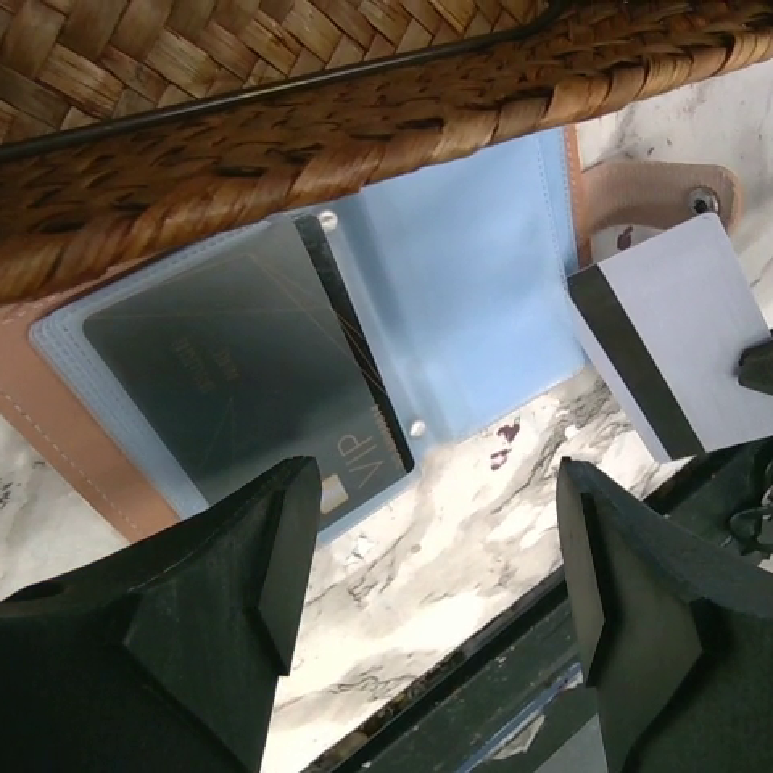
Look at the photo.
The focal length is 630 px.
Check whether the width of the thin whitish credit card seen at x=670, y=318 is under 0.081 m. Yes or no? Yes
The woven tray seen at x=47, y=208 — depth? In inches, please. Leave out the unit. 3
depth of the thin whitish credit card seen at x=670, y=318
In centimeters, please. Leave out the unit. 20
